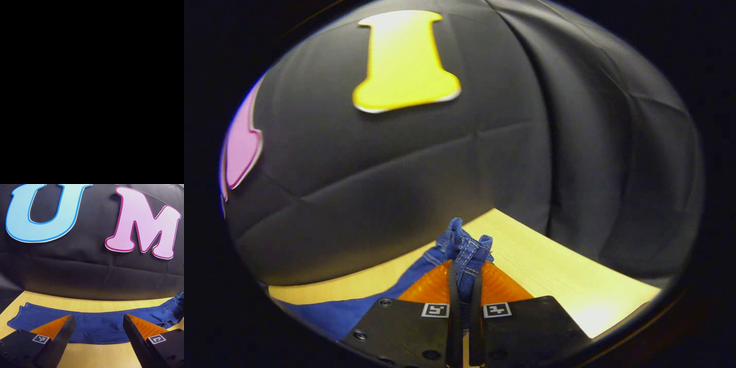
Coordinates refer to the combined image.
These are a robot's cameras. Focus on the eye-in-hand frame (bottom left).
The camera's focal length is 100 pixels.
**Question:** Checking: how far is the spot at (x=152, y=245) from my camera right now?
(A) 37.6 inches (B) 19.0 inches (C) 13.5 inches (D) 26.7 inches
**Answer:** C

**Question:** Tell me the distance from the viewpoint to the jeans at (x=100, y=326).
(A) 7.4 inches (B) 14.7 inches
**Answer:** B

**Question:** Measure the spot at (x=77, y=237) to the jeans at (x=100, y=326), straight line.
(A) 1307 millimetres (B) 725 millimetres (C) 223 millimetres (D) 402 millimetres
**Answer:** D

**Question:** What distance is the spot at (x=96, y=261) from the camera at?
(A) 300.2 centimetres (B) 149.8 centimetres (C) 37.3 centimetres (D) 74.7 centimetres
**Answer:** C

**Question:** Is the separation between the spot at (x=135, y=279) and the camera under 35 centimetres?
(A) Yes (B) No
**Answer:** B

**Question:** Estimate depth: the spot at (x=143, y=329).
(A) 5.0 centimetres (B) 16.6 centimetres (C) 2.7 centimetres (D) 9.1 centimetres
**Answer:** D

